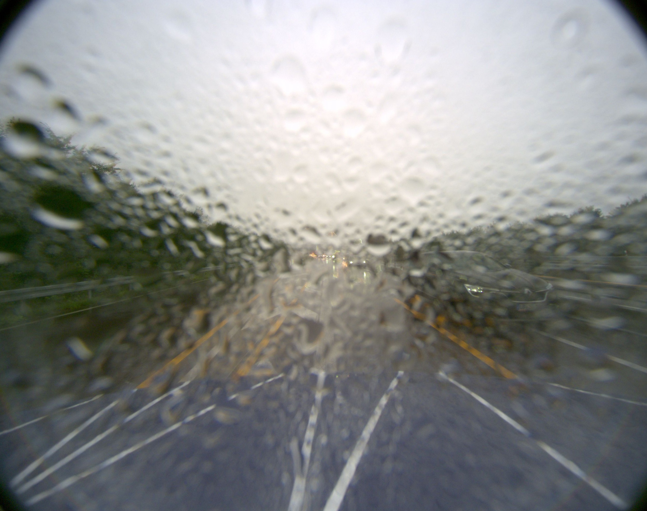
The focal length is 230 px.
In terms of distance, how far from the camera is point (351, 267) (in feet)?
83.5

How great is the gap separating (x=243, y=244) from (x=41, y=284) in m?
36.8

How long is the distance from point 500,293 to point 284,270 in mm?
21583

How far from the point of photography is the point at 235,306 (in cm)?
785

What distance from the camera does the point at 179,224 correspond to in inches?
821

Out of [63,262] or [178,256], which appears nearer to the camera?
[63,262]

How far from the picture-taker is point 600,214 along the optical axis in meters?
33.3

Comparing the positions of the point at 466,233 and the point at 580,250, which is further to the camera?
the point at 466,233

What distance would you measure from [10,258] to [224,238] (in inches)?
983

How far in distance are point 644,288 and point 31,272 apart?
78.8ft

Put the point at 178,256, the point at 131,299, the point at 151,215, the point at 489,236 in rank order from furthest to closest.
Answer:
1. the point at 489,236
2. the point at 178,256
3. the point at 151,215
4. the point at 131,299

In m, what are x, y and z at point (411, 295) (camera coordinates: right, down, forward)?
(2.87, 1.23, 7.49)

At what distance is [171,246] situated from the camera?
2069 centimetres

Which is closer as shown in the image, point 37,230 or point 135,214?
point 37,230

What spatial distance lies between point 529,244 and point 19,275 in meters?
59.7

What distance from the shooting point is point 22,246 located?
894 cm

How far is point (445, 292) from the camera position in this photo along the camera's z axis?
5.22 m

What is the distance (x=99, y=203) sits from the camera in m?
11.8

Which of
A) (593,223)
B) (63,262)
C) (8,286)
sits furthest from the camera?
(593,223)

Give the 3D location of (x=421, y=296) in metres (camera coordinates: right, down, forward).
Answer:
(2.69, 1.05, 6.27)

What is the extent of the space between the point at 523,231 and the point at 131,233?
195 ft

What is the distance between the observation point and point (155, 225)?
59.1ft

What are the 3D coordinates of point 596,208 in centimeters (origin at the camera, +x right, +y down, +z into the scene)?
(4030, -741, 3375)
